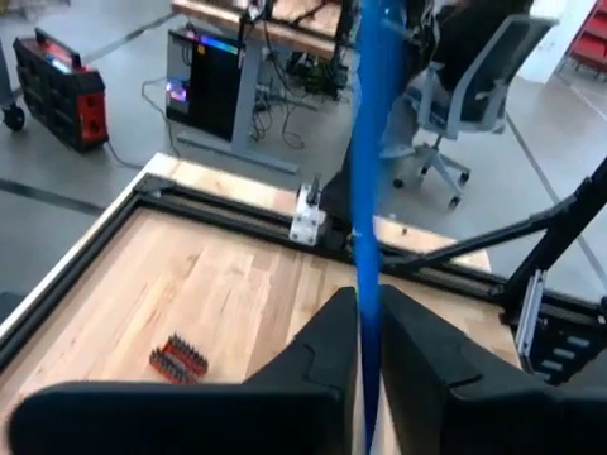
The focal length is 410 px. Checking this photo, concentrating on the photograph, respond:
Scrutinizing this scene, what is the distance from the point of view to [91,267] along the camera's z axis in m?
0.642

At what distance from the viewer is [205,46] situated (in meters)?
2.251

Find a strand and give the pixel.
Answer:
(363, 190)

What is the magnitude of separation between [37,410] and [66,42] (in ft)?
12.182

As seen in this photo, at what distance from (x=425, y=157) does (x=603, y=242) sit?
1.334 m

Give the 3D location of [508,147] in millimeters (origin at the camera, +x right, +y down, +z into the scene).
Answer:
(1822, -711, 3534)

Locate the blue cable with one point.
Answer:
(367,331)

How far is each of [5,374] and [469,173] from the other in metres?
2.937

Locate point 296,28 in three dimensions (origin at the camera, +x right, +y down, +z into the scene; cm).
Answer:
(-3.2, -94.8, 195.5)

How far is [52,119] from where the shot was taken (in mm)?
2127

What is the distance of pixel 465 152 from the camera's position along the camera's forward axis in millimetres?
3217

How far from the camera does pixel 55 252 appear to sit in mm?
1605

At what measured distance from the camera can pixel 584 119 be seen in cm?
477.6

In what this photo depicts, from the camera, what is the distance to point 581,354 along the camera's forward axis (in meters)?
0.817

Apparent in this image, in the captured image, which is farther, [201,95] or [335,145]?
[335,145]

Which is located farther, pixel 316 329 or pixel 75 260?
pixel 75 260

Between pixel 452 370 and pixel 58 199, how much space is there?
81.73 inches

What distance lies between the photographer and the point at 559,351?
822mm
